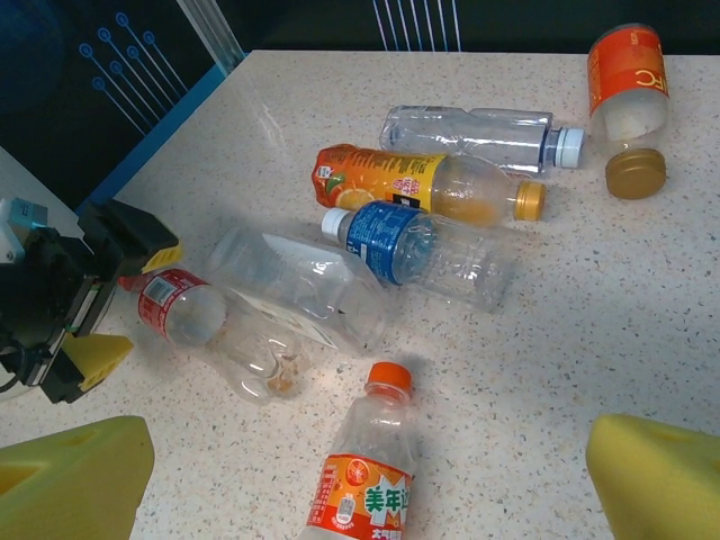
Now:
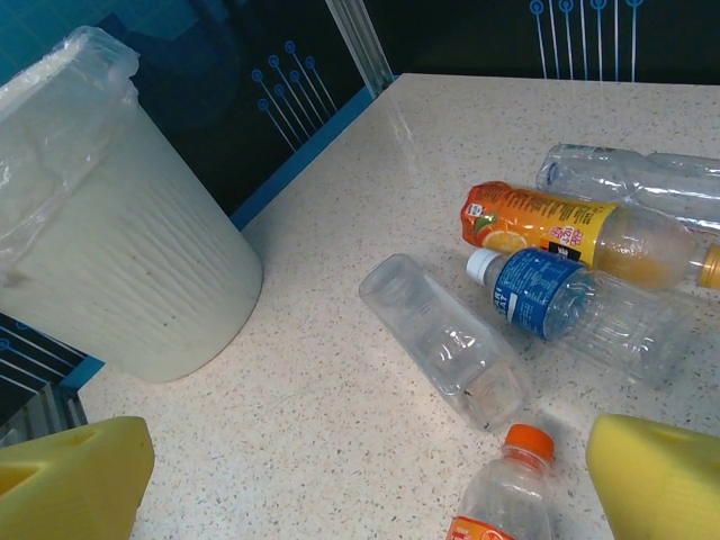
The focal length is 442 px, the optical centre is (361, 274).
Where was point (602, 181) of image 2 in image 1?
[438, 139]
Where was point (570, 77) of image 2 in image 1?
[408, 48]
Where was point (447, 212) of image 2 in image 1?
[304, 180]
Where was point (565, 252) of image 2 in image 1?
[407, 202]
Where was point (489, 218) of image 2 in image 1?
[338, 178]
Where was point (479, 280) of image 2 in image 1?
[334, 238]
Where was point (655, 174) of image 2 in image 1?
[478, 128]
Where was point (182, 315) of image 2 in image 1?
hidden
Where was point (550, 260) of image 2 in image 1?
[393, 209]
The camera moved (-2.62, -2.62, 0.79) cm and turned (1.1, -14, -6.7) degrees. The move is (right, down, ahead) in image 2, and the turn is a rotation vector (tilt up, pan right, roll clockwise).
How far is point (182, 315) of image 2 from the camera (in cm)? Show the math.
In image 1: hidden, so can't triangulate
Depth by eye ≈ 45.7 cm
